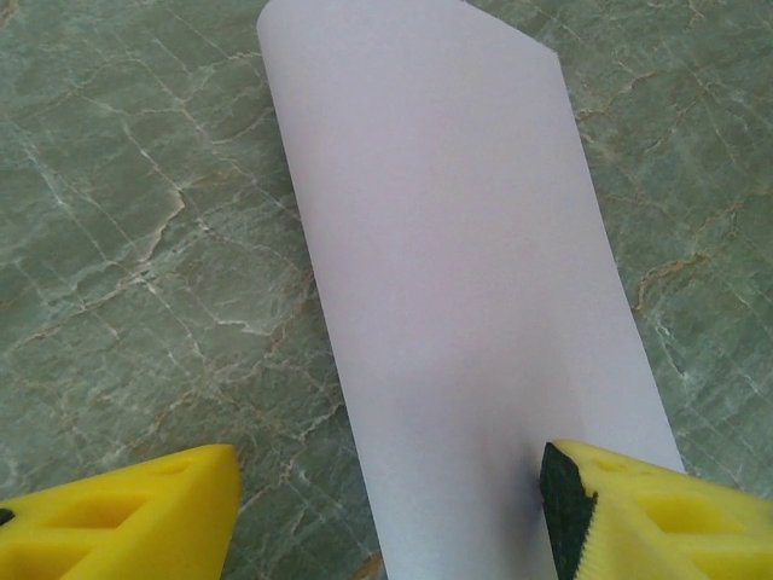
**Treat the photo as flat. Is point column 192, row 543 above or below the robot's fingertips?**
below

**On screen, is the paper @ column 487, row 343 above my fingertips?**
yes

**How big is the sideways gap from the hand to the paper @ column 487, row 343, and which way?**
2.1 cm right

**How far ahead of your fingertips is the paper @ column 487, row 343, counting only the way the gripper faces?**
1.5 cm

